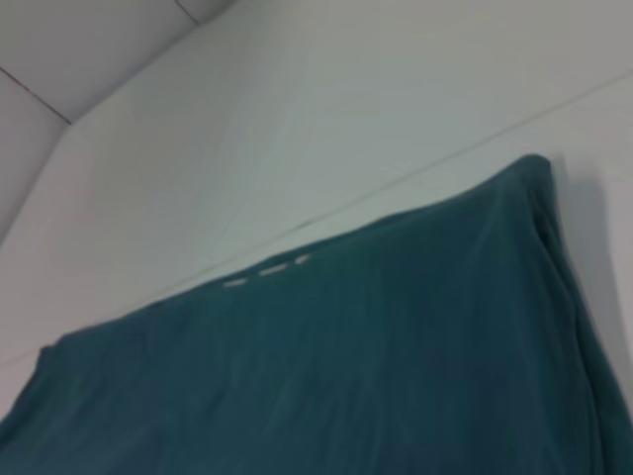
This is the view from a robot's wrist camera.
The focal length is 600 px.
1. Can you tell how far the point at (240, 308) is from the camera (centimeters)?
45.1 centimeters.
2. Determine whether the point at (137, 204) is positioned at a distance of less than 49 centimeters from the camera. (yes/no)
No.
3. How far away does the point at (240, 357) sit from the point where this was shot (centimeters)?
41.5 centimeters.
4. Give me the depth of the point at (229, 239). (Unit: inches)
20.5 inches.
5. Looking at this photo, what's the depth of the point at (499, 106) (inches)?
15.6 inches.
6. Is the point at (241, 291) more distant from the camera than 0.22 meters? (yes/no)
Yes.
